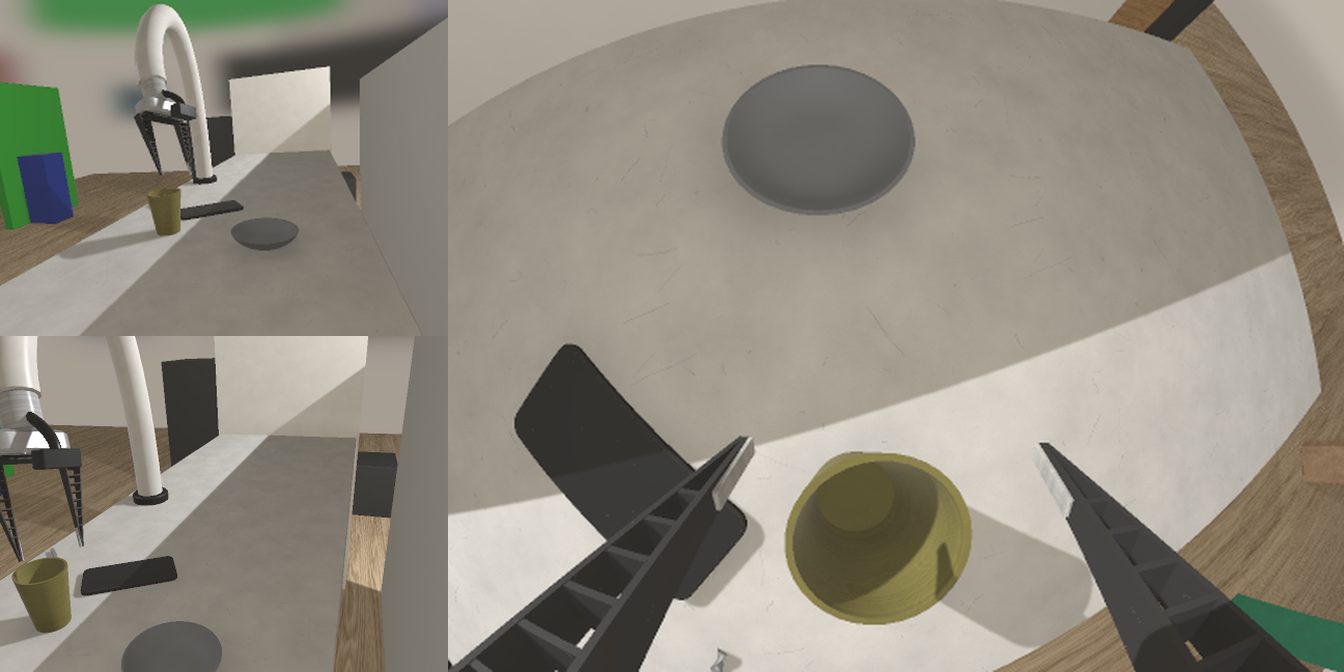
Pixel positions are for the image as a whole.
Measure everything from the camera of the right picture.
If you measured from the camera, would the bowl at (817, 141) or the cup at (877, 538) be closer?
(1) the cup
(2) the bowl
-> 1
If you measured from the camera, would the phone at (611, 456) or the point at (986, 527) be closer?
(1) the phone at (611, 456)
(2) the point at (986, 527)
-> 1
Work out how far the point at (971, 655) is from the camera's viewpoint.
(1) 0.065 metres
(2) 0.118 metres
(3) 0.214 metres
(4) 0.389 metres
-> 3
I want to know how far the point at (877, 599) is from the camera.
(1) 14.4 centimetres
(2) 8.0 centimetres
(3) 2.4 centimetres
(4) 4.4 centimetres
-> 1
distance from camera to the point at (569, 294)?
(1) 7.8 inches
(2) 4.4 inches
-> 1
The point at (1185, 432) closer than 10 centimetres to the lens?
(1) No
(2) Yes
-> 1
